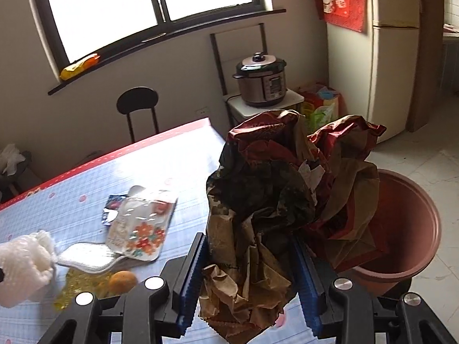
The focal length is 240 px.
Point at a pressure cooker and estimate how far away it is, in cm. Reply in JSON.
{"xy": [261, 79], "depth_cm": 119.5}
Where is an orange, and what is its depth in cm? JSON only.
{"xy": [122, 282], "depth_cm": 30.7}
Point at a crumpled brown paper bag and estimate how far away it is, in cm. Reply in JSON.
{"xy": [279, 212], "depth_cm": 10.6}
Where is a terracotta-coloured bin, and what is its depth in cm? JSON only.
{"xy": [417, 228], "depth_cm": 42.9}
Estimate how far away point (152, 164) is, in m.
0.590
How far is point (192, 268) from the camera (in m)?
0.090
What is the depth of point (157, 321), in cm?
6.1
